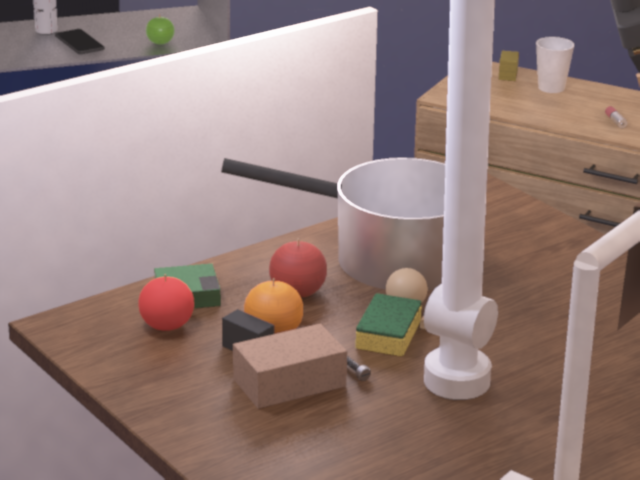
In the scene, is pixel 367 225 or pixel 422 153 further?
pixel 422 153

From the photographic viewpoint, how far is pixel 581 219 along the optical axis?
11.536 ft

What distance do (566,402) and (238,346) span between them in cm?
46.9

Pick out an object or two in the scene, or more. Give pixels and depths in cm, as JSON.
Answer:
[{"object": "ball", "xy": [407, 284], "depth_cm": 230.2}, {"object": "bolt", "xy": [359, 370], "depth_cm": 216.3}]

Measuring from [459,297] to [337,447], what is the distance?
23.6 cm

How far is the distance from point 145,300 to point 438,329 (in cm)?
40.1

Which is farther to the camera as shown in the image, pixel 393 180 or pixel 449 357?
pixel 393 180

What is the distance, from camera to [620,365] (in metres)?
2.21

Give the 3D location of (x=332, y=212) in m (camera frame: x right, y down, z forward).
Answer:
(0.022, -0.048, 2.994)

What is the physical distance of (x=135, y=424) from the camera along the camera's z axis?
81.70 inches

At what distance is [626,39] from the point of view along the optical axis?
232.7 centimetres

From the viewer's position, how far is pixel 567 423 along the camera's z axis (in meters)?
1.87

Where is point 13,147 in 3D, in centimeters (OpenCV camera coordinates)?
(-45.8, -13.8, 254.4)

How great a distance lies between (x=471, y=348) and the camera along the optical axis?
212.1 cm

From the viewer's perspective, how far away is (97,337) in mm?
2258

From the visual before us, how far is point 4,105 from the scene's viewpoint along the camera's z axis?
250.7 cm

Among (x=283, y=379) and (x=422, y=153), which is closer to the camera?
(x=283, y=379)

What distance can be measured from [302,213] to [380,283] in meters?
0.59
